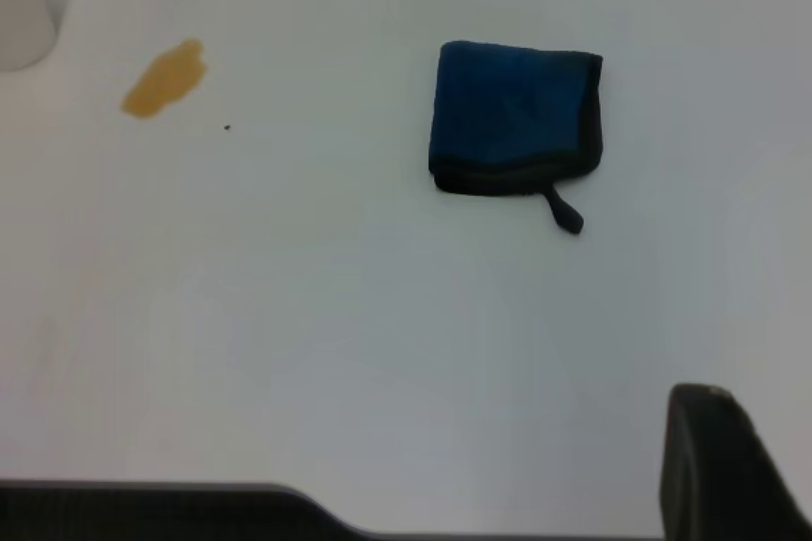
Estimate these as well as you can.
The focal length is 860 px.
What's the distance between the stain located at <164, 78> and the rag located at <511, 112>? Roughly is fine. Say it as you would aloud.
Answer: twenty-six centimetres
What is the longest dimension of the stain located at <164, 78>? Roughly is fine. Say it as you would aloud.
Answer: seven centimetres
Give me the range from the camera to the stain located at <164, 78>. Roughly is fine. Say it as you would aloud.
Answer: sixty-three centimetres
